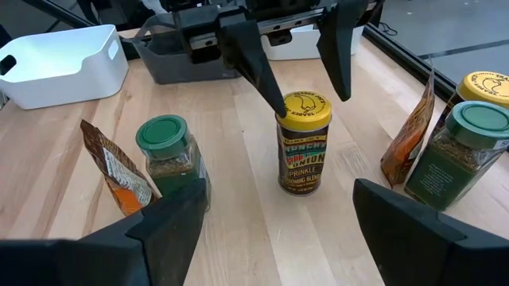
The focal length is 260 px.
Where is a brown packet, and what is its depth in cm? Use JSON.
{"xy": [398, 159], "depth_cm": 26.3}
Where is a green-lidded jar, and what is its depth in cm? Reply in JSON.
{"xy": [469, 144], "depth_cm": 20.0}
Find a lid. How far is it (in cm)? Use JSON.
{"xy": [308, 117], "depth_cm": 21.6}
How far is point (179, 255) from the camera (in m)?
0.079
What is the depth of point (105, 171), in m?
0.196
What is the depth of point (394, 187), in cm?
28.4
